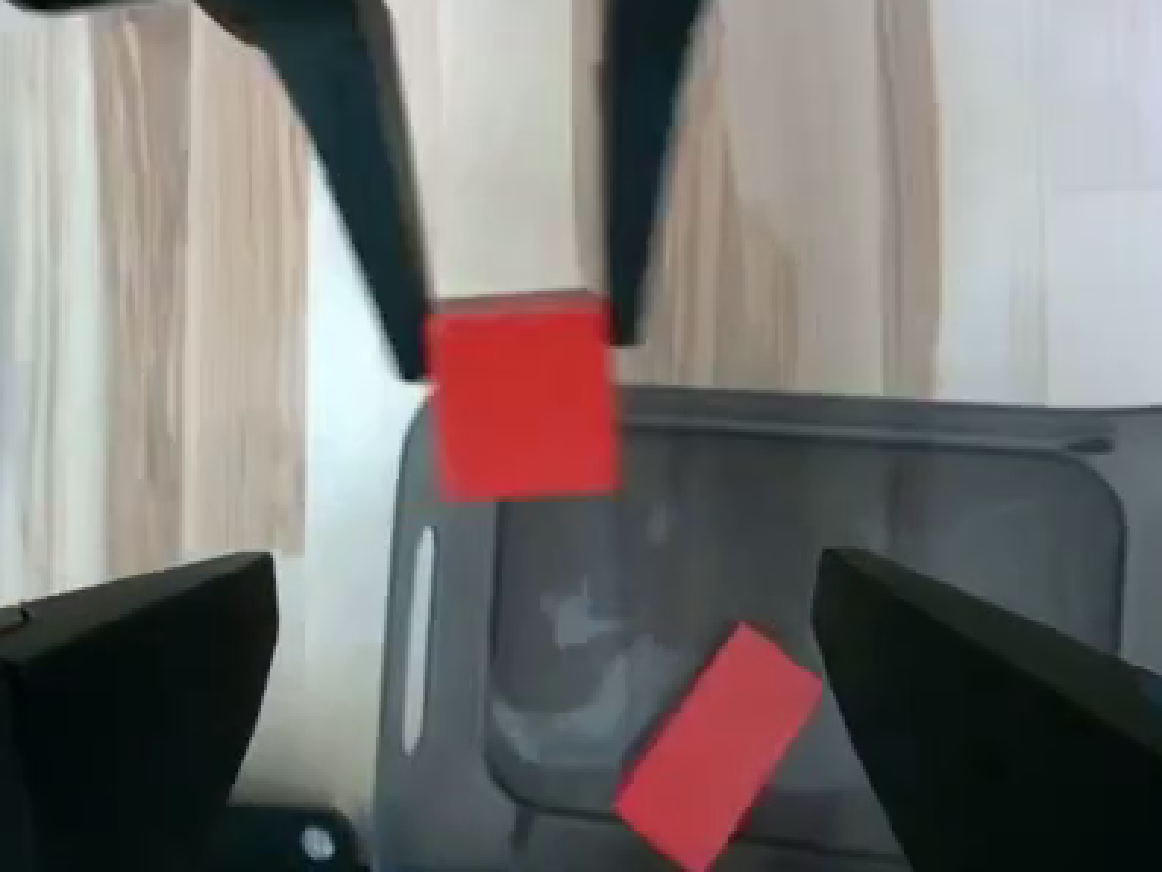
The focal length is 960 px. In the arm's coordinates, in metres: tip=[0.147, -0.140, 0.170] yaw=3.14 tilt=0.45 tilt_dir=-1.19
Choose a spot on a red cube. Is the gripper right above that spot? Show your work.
Red cube: pixel (523, 397)
Going straight down, the gripper lands at: (599, 530)
Gap right in the picture ≈ -0.007 m
Gap up in the picture ≈ 0.027 m
Picture right, in the arm's axes = (cos(yaw), sin(yaw)) = (cos(3.14), sin(3.14)) = (-1.000, 0.002)
Picture up, in the arm's axes = (-sin(yaw), cos(yaw)) = (-0.002, -1.000)
Move = gap right · picture right + gap up · picture up = -0.007 · (-1.000, 0.002) + 0.027 · (-0.002, -1.000) = (0.007, -0.027) m
New position = tip + move = (0.147, -0.140) + (0.007, -0.027) = (0.154, -0.167) m
Distance to move = √(0.007² + (-0.027)²) = 0.028 m
Lined up (within 0.02 m)? 0.028 ≥ 0.02, so no
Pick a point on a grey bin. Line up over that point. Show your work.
Grey bin: pixel (1151, 491)
Going straight down, the gripper lands at: (599, 530)
Gap right in the picture ≈ 0.151 m
Gap up in the picture ≈ 0.011 m
Picture right, in the arm's axes = (cos(yaw), sin(yaw)) = (cos(3.14), sin(3.14)) = (-1.000, 0.002)
Picture up, in the arm's axes = (-sin(yaw), cos(yaw)) = (-0.002, -1.000)
Move = gap right · picture right + gap up · picture up = 0.151 · (-1.000, 0.002) + 0.011 · (-0.002, -1.000) = (-0.151, -0.011) m
New position = tip + move = (0.147, -0.140) + (-0.151, -0.011) = (-0.004, -0.151) m
Distance to move = √((-0.151)² + (-0.011)²) = 0.151 m
Already lined up (within 0.02 m)? 0.151 ≥ 0.02, so no
